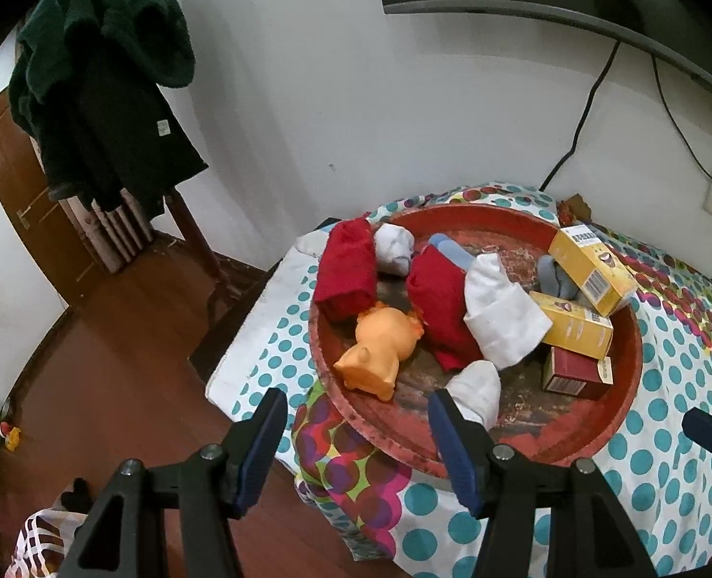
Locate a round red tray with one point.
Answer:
(619, 413)

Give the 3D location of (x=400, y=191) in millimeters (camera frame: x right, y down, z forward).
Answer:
(92, -204, 590)

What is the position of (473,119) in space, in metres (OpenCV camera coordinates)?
(0.188, -0.278, 0.398)

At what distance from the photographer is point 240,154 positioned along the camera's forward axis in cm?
79.7

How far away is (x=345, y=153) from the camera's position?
0.598 metres

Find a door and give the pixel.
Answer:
(18, 183)

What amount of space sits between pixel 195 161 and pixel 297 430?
74.8cm

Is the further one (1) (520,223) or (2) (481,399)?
(1) (520,223)

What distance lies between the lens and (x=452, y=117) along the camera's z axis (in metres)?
0.416

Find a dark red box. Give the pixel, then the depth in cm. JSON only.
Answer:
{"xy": [577, 378], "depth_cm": 17.9}

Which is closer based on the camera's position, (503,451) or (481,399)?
(503,451)

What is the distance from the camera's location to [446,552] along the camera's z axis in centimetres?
13.5

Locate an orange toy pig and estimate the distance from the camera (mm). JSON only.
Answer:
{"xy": [378, 352], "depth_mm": 217}

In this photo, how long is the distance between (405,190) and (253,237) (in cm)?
72.8

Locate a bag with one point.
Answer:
(38, 549)

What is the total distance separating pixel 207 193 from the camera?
3.554ft

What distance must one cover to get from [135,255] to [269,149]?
2044mm

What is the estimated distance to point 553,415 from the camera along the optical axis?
190mm

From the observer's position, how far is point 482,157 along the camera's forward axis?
0.437 metres

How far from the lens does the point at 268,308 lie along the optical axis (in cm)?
55.0

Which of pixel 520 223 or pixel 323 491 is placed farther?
pixel 520 223

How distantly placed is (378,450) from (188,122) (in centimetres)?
113.6

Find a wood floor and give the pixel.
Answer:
(95, 366)
